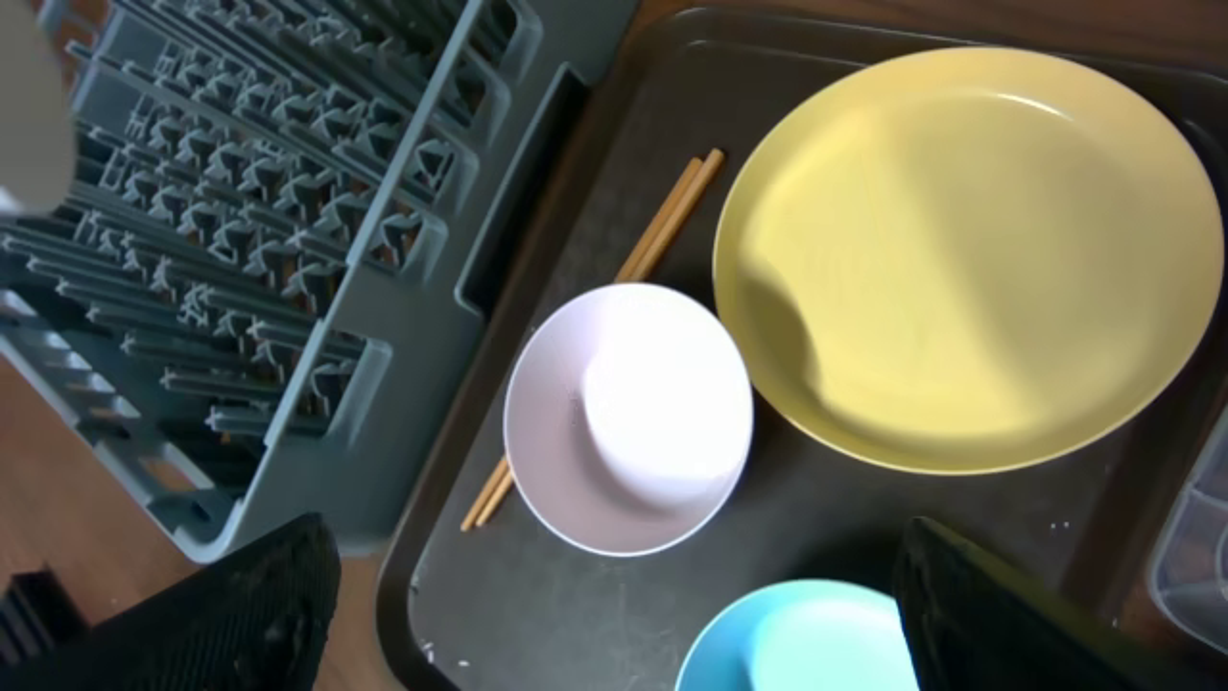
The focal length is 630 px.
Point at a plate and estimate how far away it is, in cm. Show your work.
Location: (969, 250)
Edges: (968, 48), (968, 475)
Span in the image = 475 - 48 = 427 px
Actual span ~ 18.1 cm
Distance = focal length * actual span / span in the image = 630 * 18.1 / 427 = 26.7 cm
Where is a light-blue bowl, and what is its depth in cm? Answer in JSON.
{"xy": [806, 643], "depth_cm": 26.3}
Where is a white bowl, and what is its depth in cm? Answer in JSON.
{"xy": [630, 415], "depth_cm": 32.2}
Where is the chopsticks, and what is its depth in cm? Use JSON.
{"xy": [661, 219], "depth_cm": 33.4}
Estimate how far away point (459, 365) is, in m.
0.370
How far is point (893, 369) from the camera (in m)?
0.272
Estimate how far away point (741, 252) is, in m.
0.305
